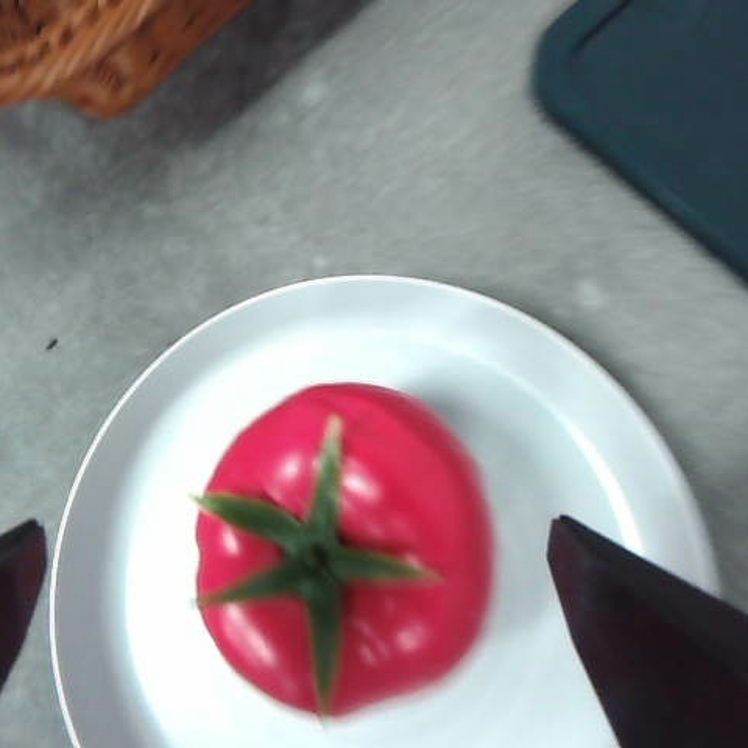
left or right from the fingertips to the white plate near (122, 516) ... left
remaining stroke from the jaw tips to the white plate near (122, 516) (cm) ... 9
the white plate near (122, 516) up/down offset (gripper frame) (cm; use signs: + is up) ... -6
